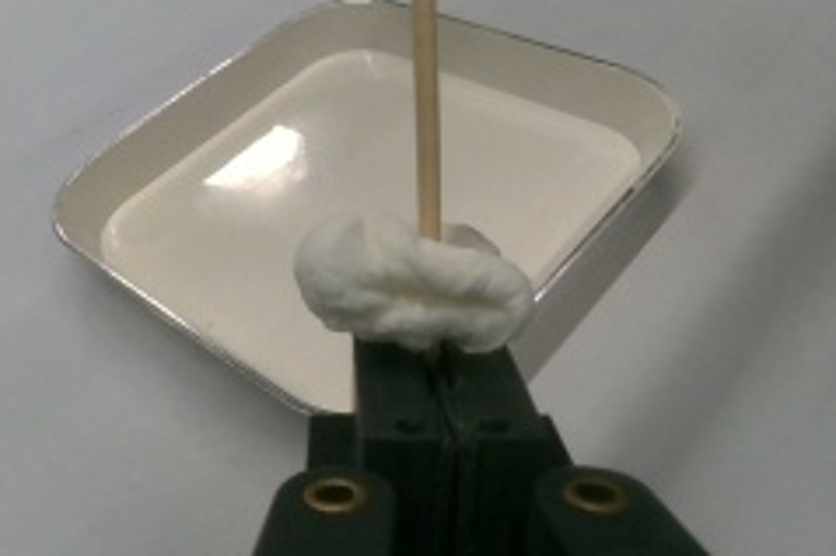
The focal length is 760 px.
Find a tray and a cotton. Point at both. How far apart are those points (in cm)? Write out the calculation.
Tray: at (278, 145), depth ≈ 26.5 cm
Cotton: at (400, 288), depth ≈ 9.8 cm
Gap across the image ≈ 6.6 cm
Depth gap = 26.5 − 9.8 = 16.7 cm
Straight-line distance = √(gap across the image² + depth gap²) = √(6.6² + 16.7²) = 18.0 cm
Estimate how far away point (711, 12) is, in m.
0.277
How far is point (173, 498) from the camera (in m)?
0.185
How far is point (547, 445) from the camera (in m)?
0.081
